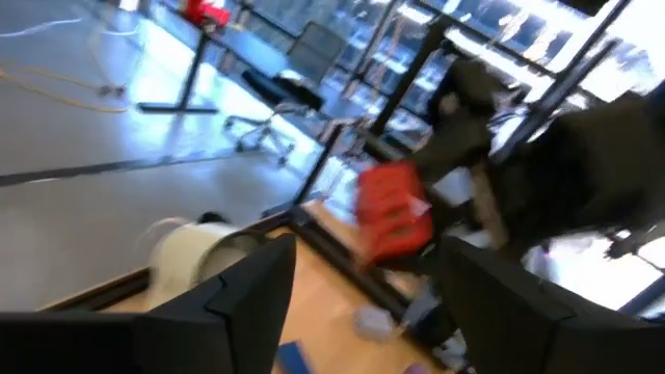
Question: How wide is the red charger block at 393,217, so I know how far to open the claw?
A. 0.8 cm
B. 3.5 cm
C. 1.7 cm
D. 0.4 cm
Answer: B

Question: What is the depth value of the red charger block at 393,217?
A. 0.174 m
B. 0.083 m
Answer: A

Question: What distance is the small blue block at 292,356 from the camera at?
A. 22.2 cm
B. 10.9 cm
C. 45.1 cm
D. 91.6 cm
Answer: C

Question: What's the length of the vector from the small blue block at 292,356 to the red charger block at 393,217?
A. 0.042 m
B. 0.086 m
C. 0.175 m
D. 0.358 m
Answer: D

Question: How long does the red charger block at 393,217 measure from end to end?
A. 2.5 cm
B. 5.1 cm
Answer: B

